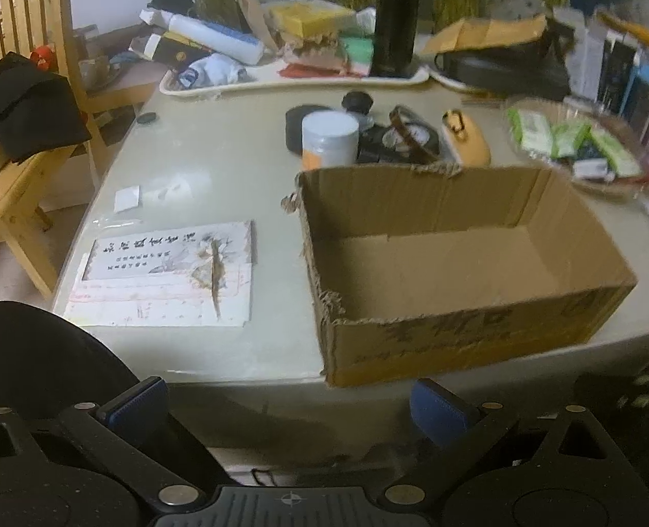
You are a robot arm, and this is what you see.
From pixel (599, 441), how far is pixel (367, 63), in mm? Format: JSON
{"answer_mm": 578}
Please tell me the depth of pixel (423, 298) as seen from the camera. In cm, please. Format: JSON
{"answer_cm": 28.4}
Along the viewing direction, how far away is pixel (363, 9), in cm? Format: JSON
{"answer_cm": 56.6}
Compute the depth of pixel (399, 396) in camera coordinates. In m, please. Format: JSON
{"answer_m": 0.250}
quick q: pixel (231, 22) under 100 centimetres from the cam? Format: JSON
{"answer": true}
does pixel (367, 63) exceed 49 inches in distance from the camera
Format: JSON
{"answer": false}
